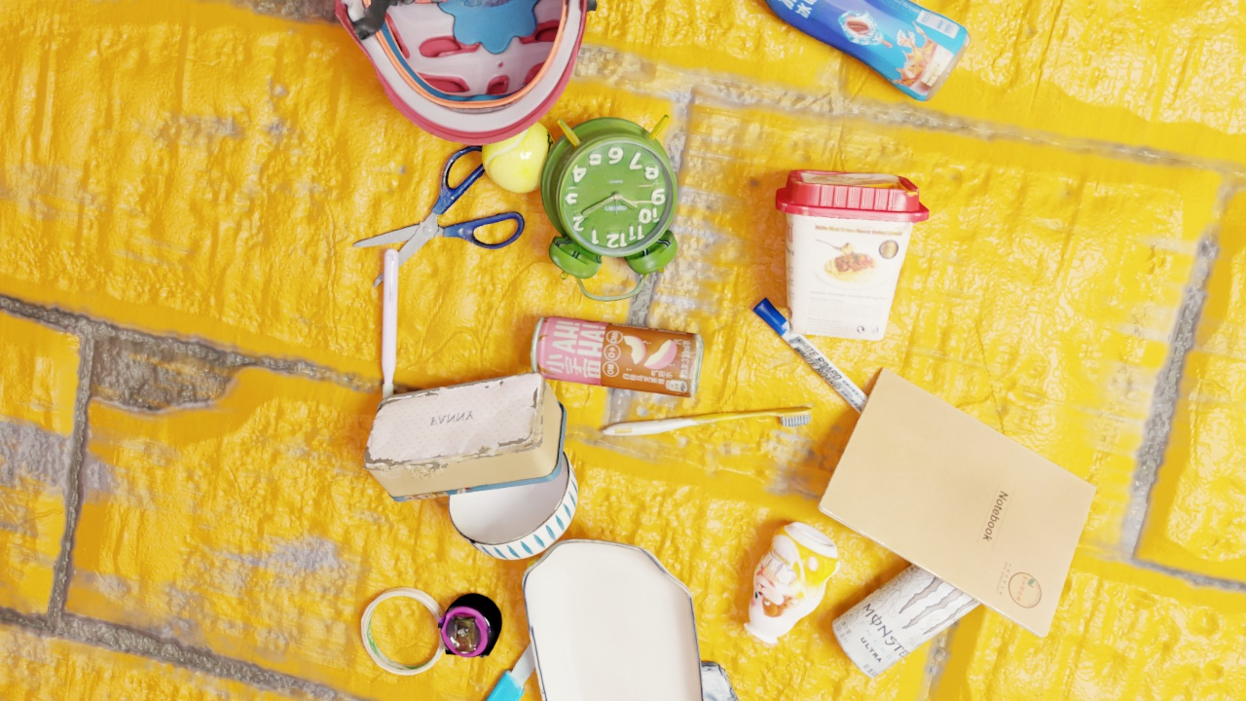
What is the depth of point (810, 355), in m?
0.78
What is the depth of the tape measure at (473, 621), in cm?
85.2
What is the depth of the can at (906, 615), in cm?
77.8
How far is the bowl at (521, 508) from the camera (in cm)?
80.6
